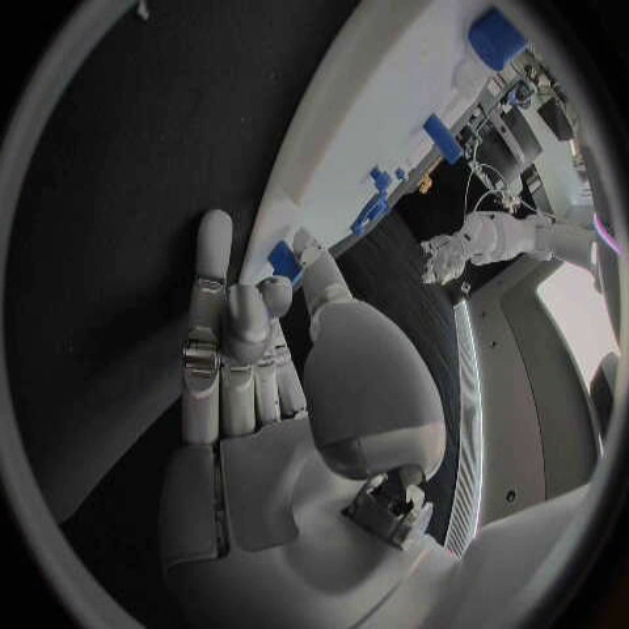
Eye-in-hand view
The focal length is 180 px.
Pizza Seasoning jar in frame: Nope
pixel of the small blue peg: <283, 257>
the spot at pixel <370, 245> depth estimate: 1.42 meters
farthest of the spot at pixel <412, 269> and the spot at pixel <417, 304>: The spot at pixel <412, 269>
